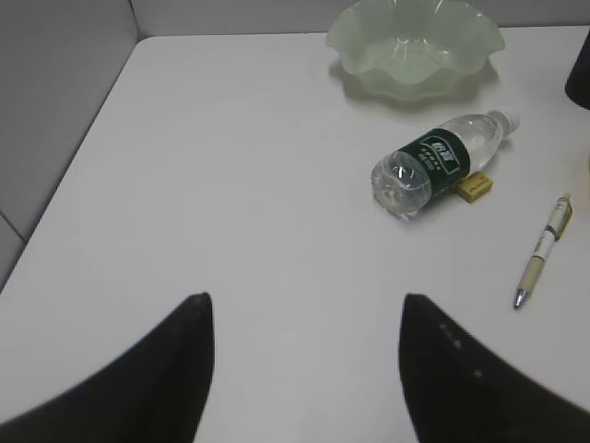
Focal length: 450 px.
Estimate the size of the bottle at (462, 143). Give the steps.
Actual size ≈ 17.2 cm
Edge pixels: (376, 200), (511, 112)
Size in pixels = √((511 − 376)² + (200 − 112)²) = 161 px
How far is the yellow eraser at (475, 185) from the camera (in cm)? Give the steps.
Actual size ≈ 3.5 cm
Edge pixels: (460, 196), (487, 177)
Size in pixels = √((487 − 460)² + (196 − 177)²) = 33 px
Depth = focal length × actual size / size in pixels = 450 × 3.5 / 33 = 47.7 cm
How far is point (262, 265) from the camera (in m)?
0.414
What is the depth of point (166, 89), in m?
0.610
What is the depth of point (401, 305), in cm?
38.0
